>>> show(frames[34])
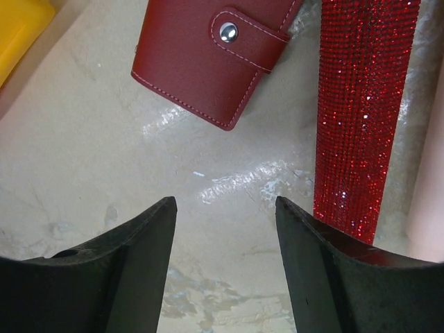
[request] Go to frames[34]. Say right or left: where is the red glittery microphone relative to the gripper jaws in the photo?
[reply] right
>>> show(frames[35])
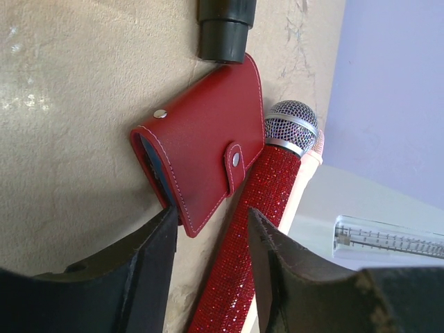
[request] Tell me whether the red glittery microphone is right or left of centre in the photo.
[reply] right
